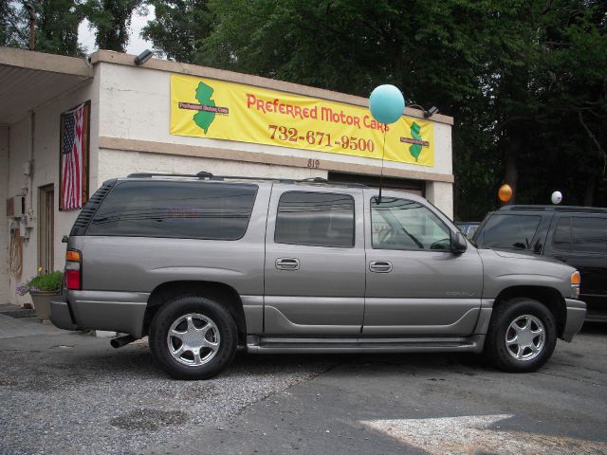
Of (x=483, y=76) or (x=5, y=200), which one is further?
(x=483, y=76)

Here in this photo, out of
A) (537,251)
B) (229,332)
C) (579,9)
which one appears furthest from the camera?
(579,9)

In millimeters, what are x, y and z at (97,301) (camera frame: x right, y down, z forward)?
(-1846, 666, 5496)

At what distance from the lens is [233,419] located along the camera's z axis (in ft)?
14.9

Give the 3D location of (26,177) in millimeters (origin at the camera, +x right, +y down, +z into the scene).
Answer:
(-5365, -963, 11875)

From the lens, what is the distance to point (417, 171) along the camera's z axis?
534 inches

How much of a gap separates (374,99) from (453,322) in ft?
12.8

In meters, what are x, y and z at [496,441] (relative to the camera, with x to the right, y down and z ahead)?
(1.34, 1.49, 4.28)

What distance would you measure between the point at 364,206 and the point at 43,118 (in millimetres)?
7605

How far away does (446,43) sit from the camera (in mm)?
19016

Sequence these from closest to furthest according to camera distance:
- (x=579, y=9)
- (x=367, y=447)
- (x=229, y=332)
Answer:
(x=367, y=447) < (x=229, y=332) < (x=579, y=9)

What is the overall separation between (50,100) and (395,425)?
29.2 feet

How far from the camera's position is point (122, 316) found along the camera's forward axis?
218 inches

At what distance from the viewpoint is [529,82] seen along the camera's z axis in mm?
24312

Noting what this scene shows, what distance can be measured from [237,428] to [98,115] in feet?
20.7

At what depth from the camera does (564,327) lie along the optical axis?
6559 millimetres

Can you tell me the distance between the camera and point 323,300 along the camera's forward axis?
5.81 meters

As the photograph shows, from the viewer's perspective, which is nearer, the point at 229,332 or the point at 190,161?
the point at 229,332

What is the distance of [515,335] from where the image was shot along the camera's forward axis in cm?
641

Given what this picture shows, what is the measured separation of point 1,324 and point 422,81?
54.8 feet

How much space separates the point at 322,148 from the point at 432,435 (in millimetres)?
8148

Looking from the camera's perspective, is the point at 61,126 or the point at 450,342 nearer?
the point at 450,342

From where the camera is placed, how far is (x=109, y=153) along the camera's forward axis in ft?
30.3
